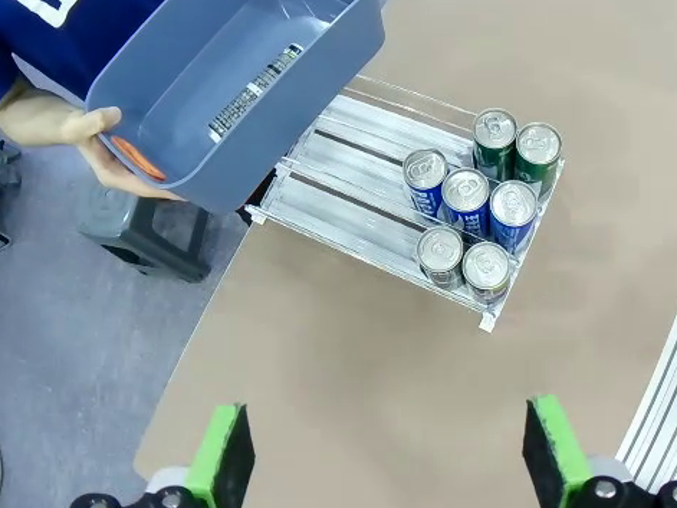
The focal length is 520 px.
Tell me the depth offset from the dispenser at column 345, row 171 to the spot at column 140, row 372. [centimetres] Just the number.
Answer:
101.7
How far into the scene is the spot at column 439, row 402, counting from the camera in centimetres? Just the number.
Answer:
62.9
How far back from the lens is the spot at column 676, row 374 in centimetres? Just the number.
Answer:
65.7
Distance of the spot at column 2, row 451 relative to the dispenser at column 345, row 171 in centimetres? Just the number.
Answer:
212.3
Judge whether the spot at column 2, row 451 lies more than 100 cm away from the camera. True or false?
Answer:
true
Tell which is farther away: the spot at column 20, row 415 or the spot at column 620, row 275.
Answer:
spot at column 20, row 415
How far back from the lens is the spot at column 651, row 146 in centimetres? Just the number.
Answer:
62.5
